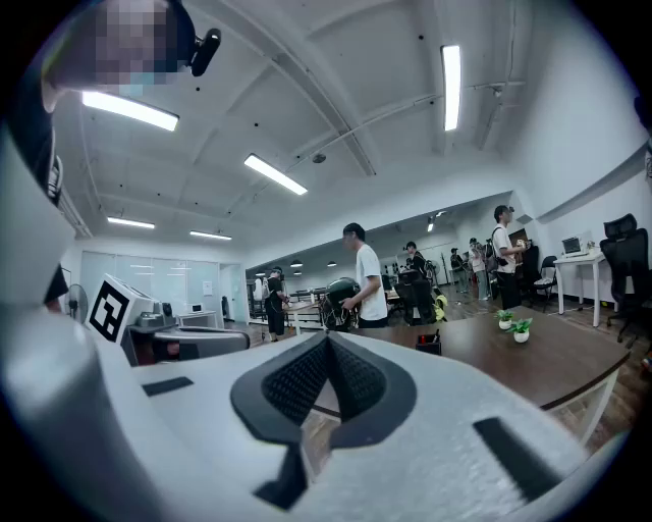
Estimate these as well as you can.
Question: How far does the spot at pixel 222,199 lie from the point of view of this shot? Reply in plain English.
Answer: 3.64 metres, roughly.

Question: How far from the camera would you say the spot at pixel 402,178 is? Reply in plain English.
Answer: It's roughly 2.94 metres from the lens.

Question: Tell me the distance from the viewpoint to the spot at pixel 194,231. Reply in plain English.
Answer: 3.33 metres.

Question: From the spot at pixel 222,199, how far is the spot at pixel 239,208? Reply in plain English.
Answer: I get 0.56 metres.

Question: how far away is the spot at pixel 239,208 from the camera in this shot
Reply in plain English.
Answer: It's about 4.04 metres away.

Question: Distance, the spot at pixel 402,178 to the spot at pixel 410,175? Reply in plain English.
Answer: Roughly 0.17 metres in a straight line.

Question: What distance is the spot at pixel 410,175 from the camera at? Reply in plain English.
Answer: The depth is 2.85 metres.

